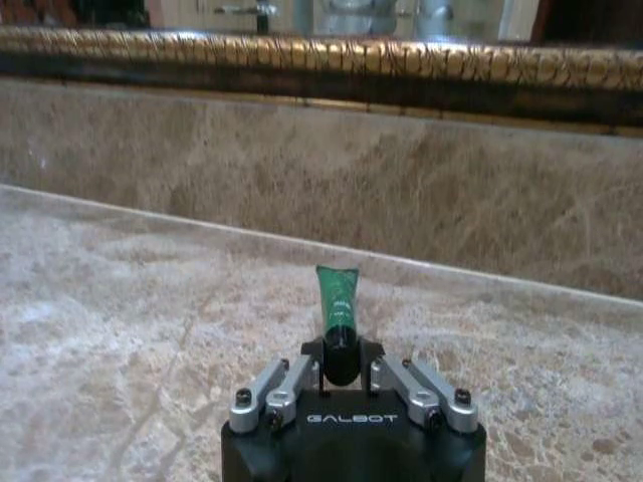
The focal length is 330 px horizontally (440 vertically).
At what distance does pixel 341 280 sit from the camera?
0.867 feet

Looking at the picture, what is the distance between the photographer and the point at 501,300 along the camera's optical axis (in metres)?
0.33

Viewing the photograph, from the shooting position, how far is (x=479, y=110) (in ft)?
1.07

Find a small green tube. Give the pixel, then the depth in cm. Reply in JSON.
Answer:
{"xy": [337, 305], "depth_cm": 23.6}

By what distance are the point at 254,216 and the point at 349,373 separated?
26.0 cm

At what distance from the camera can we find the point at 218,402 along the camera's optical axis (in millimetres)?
228

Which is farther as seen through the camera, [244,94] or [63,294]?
[244,94]

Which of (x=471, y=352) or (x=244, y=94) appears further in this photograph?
(x=244, y=94)

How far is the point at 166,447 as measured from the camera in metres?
0.20

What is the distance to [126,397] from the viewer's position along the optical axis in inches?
8.97

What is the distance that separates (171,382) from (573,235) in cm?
39.0

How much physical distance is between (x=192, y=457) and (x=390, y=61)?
0.992ft

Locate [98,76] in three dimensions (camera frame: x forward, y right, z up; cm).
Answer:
(42.4, -29.4, 16.9)

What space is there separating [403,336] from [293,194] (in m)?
0.19

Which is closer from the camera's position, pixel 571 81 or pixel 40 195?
pixel 571 81

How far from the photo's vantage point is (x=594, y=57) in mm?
277

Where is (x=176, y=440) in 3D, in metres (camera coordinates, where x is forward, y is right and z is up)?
(0.205, -0.093, -0.091)

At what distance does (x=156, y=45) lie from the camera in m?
0.38
